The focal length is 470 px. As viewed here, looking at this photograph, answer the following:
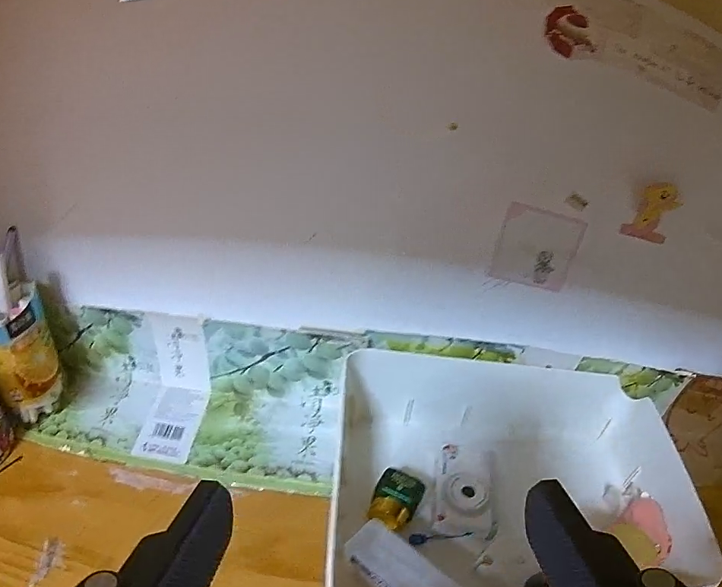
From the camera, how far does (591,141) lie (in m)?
0.316

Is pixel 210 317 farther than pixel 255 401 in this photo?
No

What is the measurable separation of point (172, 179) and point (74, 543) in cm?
31.2

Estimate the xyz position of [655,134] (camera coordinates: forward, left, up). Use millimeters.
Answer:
(305, -230, 136)

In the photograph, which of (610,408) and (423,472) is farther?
(610,408)

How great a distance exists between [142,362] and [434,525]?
0.329m

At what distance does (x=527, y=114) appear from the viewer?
0.311 meters

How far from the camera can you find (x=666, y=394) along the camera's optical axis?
0.436 meters

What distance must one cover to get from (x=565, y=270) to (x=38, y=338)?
1.592ft

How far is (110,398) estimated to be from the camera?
1.426 ft

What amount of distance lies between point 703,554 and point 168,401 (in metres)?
0.525

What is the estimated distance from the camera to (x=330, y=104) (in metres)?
0.317

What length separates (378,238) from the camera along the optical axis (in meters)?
0.370

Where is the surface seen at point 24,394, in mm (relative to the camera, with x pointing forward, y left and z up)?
(365, 332, -84)

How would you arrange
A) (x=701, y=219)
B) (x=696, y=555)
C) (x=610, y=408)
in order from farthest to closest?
1. (x=610, y=408)
2. (x=701, y=219)
3. (x=696, y=555)

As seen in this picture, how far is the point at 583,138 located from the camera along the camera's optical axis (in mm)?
316

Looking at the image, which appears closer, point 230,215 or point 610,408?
point 230,215

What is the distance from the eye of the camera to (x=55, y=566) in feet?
0.891

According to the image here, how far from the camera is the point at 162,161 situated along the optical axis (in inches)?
13.41

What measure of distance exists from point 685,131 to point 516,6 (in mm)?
170

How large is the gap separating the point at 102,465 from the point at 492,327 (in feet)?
1.259

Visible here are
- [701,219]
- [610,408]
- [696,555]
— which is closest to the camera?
[696,555]

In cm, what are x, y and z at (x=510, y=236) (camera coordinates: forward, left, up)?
(36.3, -12.0, 4.8)
